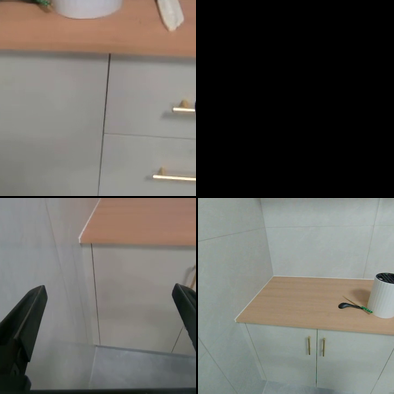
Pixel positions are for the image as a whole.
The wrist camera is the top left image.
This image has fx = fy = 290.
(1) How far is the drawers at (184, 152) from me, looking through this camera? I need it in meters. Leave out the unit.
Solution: 0.724
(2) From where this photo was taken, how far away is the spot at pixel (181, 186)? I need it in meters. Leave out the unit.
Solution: 0.818
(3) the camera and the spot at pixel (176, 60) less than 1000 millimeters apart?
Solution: yes
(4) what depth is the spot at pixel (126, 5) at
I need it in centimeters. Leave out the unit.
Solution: 64.6
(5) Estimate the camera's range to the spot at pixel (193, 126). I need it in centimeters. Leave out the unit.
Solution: 66.3
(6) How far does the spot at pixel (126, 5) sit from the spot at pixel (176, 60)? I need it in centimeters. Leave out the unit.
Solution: 18.3
